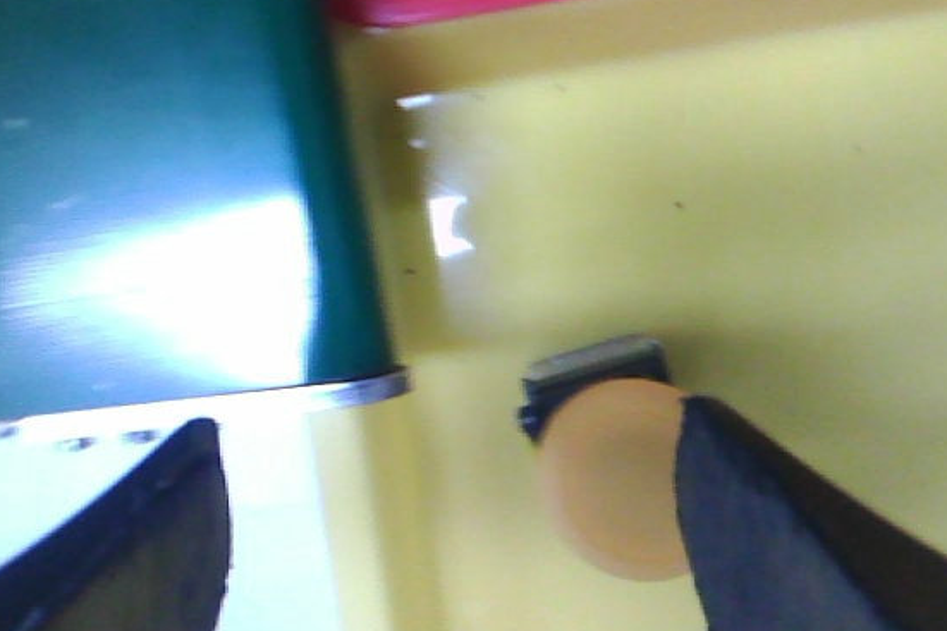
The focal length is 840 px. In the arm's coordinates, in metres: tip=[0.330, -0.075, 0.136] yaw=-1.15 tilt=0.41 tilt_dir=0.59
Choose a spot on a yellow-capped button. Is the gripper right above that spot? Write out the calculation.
Yellow-capped button: pixel (621, 475)
Where the gripper would land: (492, 374)
Error right in the image ≈ 0.026 m
Error up in the image ≈ -0.010 m
Image right, in the arm's axes = (cos(yaw), sin(yaw)) = (cos(-1.15), sin(-1.15)) = (0.408, -0.913)
Image up, in the arm's axes = (-sin(yaw), cos(yaw)) = (0.913, 0.408)
Move = error right × image right + error up × image up = 0.026 × (0.408, -0.913) + (-0.010) × (0.913, 0.408) = (0.001, -0.028) m
Target = tip + move = (0.330, -0.075) + (0.001, -0.028) = (0.331, -0.103) m
Length of the move = √(0.001² + (-0.028)²) = 0.028 m
Lined up (within 0.02 m)? 0.028 ≥ 0.02, so no
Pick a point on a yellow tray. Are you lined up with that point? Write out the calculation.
Yellow tray: pixel (758, 195)
Where the gripper would land: (492, 374)
Error right in the image ≈ 0.074 m
Error up in the image ≈ 0.049 m
Image right, in the arm's axes = (cos(yaw), sin(yaw)) = (cos(-1.15), sin(-1.15)) = (0.408, -0.913)
Image up, in the arm's axes = (-sin(yaw), cos(yaw)) = (0.913, 0.408)
Move = error right × image right + error up × image up = 0.074 × (0.408, -0.913) + 0.049 × (0.913, 0.408) = (0.075, -0.048) m
Target = tip + move = (0.330, -0.075) + (0.075, -0.048) = (0.405, -0.123) m
Length of the move = √(0.075² + (-0.048)²) = 0.089 m
Lined up (within 0.02 m)? 0.089 ≥ 0.02, so no
